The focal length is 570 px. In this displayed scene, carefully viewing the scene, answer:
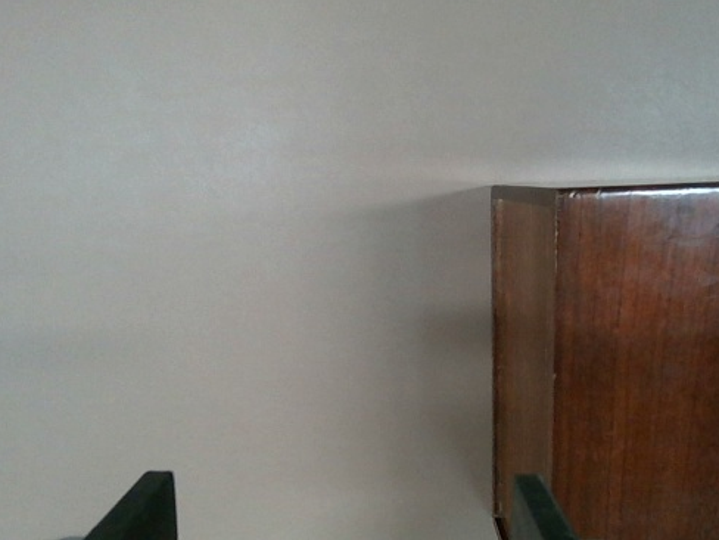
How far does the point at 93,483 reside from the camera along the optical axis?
0.61 metres

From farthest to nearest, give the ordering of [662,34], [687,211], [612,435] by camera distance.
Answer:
1. [662,34]
2. [612,435]
3. [687,211]

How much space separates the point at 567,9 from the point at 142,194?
0.44 meters

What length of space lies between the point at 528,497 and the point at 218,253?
0.48m

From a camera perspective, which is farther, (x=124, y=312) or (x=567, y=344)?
(x=124, y=312)

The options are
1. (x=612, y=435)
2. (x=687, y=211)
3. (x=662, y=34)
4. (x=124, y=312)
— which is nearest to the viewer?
(x=687, y=211)

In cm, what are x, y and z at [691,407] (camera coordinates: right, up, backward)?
(20.8, -8.6, -34.5)

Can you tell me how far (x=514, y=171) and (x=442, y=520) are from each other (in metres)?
0.37

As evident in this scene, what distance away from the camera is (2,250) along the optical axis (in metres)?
0.58

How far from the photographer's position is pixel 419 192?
0.55 m

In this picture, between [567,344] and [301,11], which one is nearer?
[567,344]

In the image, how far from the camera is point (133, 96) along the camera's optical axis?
0.55 metres

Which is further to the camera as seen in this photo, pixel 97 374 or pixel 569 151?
pixel 97 374

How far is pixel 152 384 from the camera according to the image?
591 millimetres

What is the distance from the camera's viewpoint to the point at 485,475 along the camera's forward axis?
0.59m

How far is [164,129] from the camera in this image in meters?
0.55

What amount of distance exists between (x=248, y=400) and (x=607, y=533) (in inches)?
14.19

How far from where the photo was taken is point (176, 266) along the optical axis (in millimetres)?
572

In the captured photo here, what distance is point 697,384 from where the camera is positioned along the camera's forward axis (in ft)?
1.12

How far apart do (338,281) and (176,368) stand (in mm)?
190

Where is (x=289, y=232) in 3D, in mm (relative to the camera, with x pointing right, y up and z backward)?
(-68, 36, -562)

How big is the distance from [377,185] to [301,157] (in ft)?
0.26

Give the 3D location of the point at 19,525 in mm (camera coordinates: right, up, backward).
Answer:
(-370, -279, -622)
